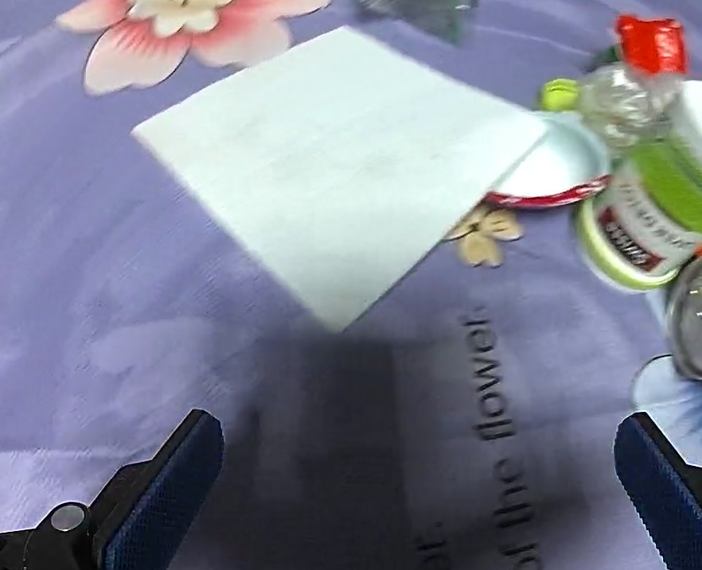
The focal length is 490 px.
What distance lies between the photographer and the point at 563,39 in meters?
0.285

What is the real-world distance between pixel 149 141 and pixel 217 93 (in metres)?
0.041

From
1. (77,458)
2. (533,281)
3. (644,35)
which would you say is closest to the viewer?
(77,458)

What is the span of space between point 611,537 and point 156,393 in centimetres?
16.6

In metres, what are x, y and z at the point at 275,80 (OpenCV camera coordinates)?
(-0.039, -0.099, 0.222)

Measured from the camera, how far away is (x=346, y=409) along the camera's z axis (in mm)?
155

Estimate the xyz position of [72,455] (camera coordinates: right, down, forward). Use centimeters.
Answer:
(-9.2, 5.4, 13.4)

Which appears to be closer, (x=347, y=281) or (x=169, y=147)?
(x=347, y=281)

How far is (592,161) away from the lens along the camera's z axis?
192mm

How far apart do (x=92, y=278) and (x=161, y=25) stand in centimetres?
16.2

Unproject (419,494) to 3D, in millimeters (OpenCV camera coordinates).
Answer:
(21, 67, 145)

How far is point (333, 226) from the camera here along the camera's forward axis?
0.592 ft

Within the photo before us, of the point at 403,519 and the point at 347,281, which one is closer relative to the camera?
the point at 403,519

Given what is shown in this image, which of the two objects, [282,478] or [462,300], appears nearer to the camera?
[282,478]

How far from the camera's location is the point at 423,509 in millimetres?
143

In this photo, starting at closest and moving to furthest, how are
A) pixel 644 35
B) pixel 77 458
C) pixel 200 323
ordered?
pixel 77 458
pixel 200 323
pixel 644 35

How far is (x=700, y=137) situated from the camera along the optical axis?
127 millimetres

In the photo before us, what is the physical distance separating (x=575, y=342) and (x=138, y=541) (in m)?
0.166

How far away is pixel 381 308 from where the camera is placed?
0.173 metres

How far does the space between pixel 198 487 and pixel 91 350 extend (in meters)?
0.080

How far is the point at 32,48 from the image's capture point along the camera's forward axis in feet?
0.686

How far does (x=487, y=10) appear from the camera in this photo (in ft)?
0.937

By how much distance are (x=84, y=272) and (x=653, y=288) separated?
0.776 ft
